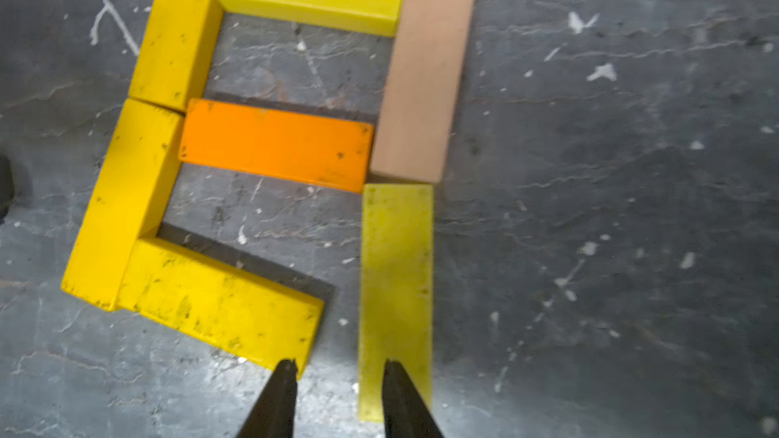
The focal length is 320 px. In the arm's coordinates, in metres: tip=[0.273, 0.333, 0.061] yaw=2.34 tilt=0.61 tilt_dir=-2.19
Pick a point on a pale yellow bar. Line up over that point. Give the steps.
Pale yellow bar: pixel (395, 293)
Where the gripper would land: (357, 338)
Error right in the picture ≈ 0.016 m
Error up in the picture ≈ 0.017 m
Picture right, in the arm's axes = (cos(yaw), sin(yaw)) = (cos(2.34), sin(2.34)) = (-0.696, 0.718)
Picture up, in the arm's axes = (-sin(yaw), cos(yaw)) = (-0.718, -0.696)
Move = error right · picture right + error up · picture up = 0.016 · (-0.696, 0.718) + 0.017 · (-0.718, -0.696) = (-0.023, 0.000) m
Target = tip + move = (0.273, 0.333) + (-0.023, 0.000) = (0.250, 0.333) m
Distance to move = √((-0.023)² + 0.000²) = 0.023 m
Lined up before moving (within 0.02 m)? 0.023 ≥ 0.02, so no
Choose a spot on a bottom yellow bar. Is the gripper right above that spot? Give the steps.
Bottom yellow bar: pixel (220, 302)
Where the gripper would land: (357, 338)
Error right in the picture ≈ -0.060 m
Error up in the picture ≈ 0.011 m
Picture right, in the arm's axes = (cos(yaw), sin(yaw)) = (cos(2.34), sin(2.34)) = (-0.696, 0.718)
Picture up, in the arm's axes = (-sin(yaw), cos(yaw)) = (-0.718, -0.696)
Move = error right · picture right + error up · picture up = -0.060 · (-0.696, 0.718) + 0.011 · (-0.718, -0.696) = (0.034, -0.051) m
Target = tip + move = (0.273, 0.333) + (0.034, -0.051) = (0.307, 0.282) m
Distance to move = √(0.034² + (-0.051)²) = 0.061 m
Lined up (within 0.02 m)? 0.061 ≥ 0.02, so no
